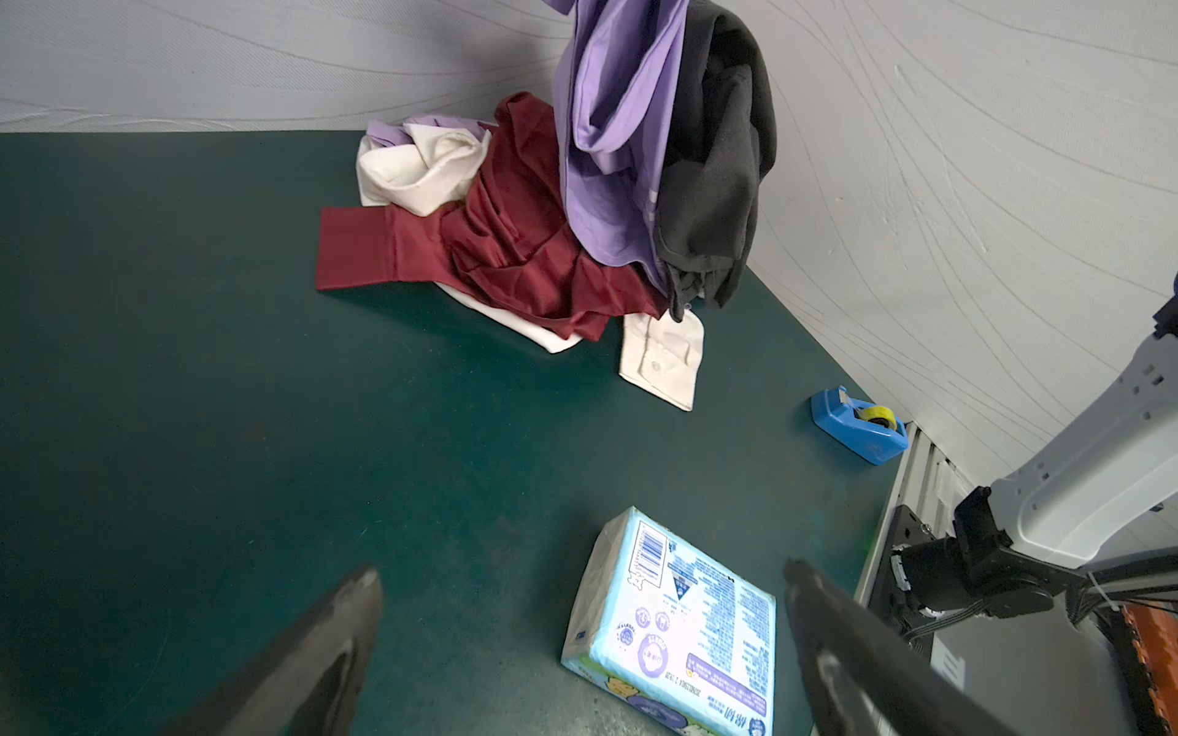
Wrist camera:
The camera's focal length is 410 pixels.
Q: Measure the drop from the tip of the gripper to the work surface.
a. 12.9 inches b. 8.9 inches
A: b.
